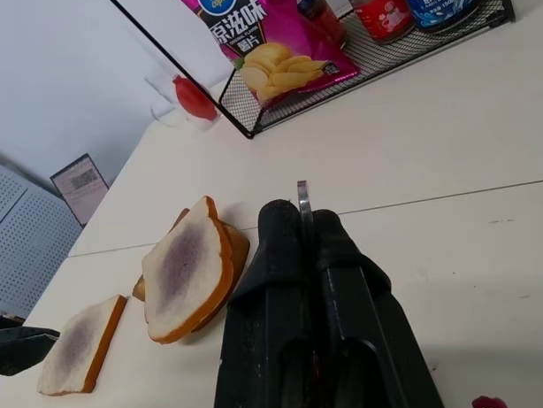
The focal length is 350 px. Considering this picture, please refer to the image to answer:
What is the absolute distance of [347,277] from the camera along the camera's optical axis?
6.6cm

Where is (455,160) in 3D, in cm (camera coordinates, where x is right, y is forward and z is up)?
(12.5, 23.7, 2.9)

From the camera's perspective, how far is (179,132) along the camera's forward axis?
681mm

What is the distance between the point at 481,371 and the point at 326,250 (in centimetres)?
13.9

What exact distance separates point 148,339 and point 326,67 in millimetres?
336

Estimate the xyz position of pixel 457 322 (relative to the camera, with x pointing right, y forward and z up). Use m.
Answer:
(0.095, 0.179, -0.061)

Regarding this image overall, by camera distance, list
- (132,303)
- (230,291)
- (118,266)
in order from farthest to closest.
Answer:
(118,266) → (132,303) → (230,291)

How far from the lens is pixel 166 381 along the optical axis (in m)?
0.292

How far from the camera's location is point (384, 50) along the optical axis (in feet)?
1.227

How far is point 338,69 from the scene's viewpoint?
0.373 m

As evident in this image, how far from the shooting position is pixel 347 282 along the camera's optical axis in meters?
0.065

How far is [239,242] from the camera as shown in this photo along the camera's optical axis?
0.320 m

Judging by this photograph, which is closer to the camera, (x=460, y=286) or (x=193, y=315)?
(x=460, y=286)

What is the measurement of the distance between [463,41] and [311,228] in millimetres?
308

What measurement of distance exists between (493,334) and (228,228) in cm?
22.2

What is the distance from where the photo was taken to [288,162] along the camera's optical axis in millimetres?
367

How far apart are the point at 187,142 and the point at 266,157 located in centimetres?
26.4

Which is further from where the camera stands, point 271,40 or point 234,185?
point 234,185

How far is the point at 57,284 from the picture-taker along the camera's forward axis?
63.8 cm

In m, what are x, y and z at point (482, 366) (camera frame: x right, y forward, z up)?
(0.097, 0.162, -0.075)

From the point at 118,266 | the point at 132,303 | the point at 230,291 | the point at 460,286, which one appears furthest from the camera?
the point at 118,266
